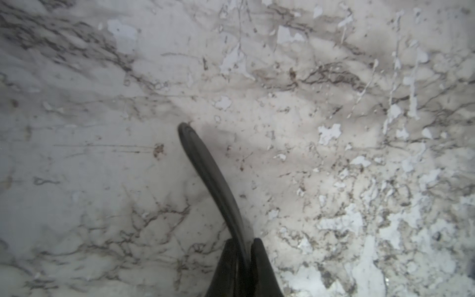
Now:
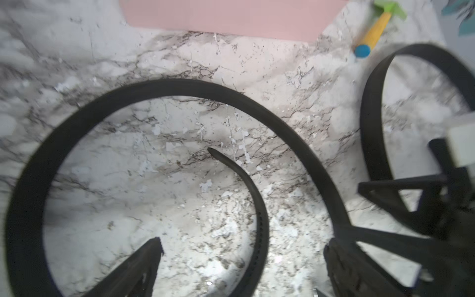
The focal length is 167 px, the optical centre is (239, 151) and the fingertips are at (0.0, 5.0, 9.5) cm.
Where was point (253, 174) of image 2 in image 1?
[413, 140]
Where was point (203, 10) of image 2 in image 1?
out of view
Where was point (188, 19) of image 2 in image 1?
out of view
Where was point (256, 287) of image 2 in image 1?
out of view
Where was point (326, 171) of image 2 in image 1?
out of view
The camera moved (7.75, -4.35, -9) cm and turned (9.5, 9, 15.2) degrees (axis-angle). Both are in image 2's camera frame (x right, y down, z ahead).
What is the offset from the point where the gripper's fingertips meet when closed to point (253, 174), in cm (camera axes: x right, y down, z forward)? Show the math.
In image 1: (413, 140)
Lens distortion: small
Corrected for the turn = (413, 140) rotated by (-9.5, -9, -15.2) degrees = (360, 131)
Shift in x = 360 - 253 = 107 px
Pixels from centre = 360 - 239 = 121 px
Depth = (focal length × move right - pixels from centre × move ahead) / shift = (167 × 7.75 - 121 × (-9)) / 107 = (1294.25 - (-1089)) / 107 = 2383.25 / 107 = 22.3 cm
Right of the camera ≈ 1.9 cm
Down from the camera ≈ 2.9 cm
Offset = (right, down, depth) - fingertips = (1.9, 2.9, 22.3) - (0.0, 5.0, 9.5) = (1.9, -2.1, 12.8) cm
Between the fingers? no
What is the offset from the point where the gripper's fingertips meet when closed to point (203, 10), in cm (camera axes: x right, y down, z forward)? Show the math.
In image 1: out of view, so can't triangulate
Estimated depth ≈ 20.5 cm
Right of the camera ≈ -4.5 cm
Down from the camera ≈ -16.4 cm
Offset = (right, down, depth) - fingertips = (-4.5, -16.4, 20.5) - (0.0, 5.0, 9.5) = (-4.5, -21.4, 11.0) cm
Between the fingers? no
